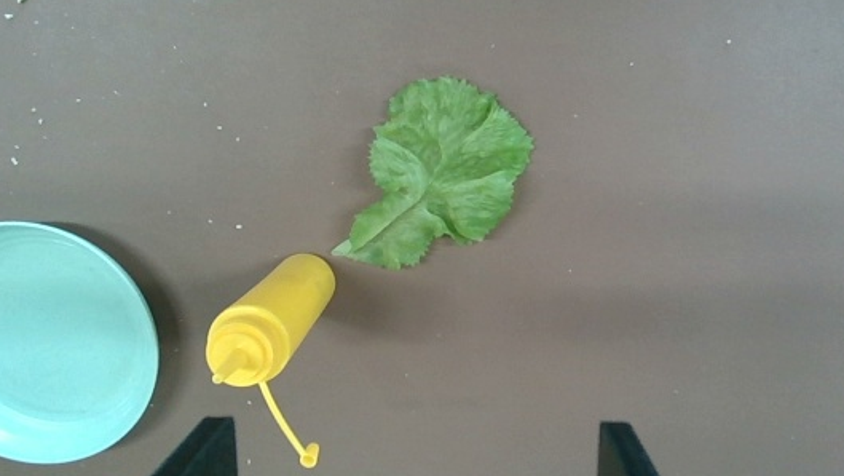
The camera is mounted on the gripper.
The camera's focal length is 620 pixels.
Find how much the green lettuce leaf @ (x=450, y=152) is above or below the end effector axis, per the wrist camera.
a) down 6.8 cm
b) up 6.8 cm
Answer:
b)
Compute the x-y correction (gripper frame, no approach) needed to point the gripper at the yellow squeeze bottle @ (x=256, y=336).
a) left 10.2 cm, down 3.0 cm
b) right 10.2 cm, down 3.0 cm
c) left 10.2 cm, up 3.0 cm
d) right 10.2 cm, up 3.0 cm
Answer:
a)
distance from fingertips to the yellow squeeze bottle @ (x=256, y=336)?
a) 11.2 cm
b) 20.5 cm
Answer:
b)
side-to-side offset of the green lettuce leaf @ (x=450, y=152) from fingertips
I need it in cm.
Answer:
Right 0.4 cm
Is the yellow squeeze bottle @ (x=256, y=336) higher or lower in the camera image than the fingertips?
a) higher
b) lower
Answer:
a)
